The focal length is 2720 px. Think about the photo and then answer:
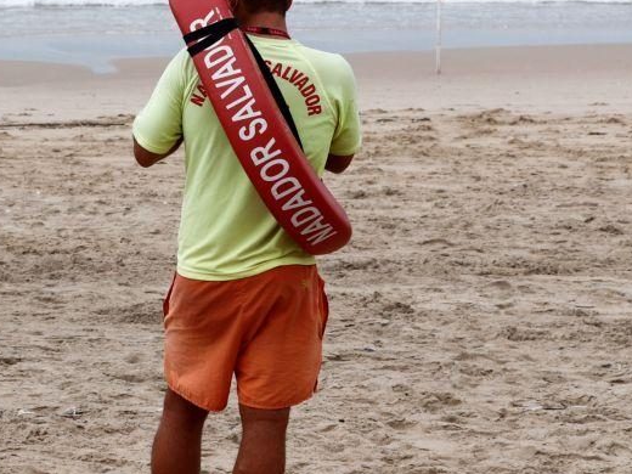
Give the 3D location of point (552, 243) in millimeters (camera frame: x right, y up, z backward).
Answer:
(1177, -33, -13623)

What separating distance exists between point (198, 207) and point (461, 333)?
480cm

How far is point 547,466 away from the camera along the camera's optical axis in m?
8.65

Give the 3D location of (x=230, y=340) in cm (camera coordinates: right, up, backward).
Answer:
(-20, -25, -645)

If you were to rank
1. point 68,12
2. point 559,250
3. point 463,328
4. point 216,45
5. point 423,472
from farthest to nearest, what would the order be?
point 68,12, point 559,250, point 463,328, point 423,472, point 216,45

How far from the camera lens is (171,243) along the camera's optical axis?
44.7ft

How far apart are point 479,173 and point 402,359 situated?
239 inches

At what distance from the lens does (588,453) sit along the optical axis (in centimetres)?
884

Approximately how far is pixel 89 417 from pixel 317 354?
2.88 metres

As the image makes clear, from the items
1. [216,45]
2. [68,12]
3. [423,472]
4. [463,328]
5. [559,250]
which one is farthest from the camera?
[68,12]

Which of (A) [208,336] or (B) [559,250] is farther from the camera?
(B) [559,250]

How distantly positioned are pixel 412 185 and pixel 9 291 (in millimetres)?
4329

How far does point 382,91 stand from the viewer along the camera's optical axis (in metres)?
23.9

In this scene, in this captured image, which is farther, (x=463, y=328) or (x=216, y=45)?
(x=463, y=328)

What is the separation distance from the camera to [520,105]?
871 inches

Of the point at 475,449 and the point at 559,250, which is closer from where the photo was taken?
the point at 475,449

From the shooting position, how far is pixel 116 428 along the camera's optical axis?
9.18 m

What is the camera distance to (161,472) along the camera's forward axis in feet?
22.4

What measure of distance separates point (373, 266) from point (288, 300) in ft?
21.6

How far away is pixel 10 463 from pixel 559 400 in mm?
2218

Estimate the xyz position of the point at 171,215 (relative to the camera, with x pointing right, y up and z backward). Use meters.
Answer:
(-0.77, 0.11, -14.61)

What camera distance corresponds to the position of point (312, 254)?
6.45 metres

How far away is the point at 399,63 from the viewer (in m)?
27.5
